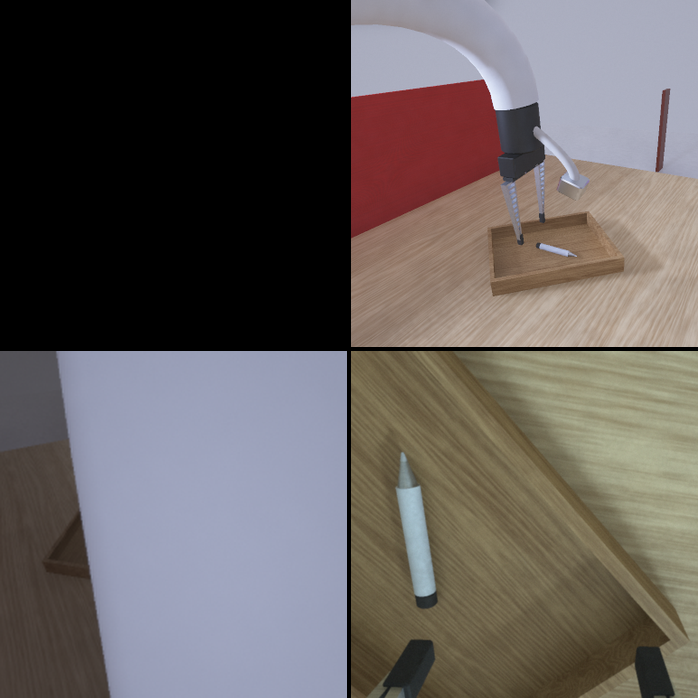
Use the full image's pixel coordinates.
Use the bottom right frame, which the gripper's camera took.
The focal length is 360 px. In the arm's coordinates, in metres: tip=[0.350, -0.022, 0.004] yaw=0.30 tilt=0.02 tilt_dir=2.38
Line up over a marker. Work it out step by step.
Marker: pixel (416, 536)
Spot straight below the gripper: (552, 539)
Gap right in the image: about -0.074 m
Gap up in the image: about 0.005 m
Image right, in the arm's axes = (cos(yaw), sin(yaw)) = (cos(0.30), sin(0.30)) = (0.955, 0.296)
Image up, in the arm's axes = (-sin(yaw), cos(yaw)) = (-0.296, 0.955)
Move = gap right * image right + gap up * image up = -0.074 * (0.955, 0.296) + 0.005 * (-0.296, 0.955) = (-0.072, -0.017) m
Target = tip + move = (0.350, -0.022) + (-0.072, -0.017) = (0.278, -0.039) m
Length of the move = sqrt((-0.072)^2 + (-0.017)^2) = 0.074 m
Lined up before the move (within 0.02 m)? 0.074 >= 0.02, so no
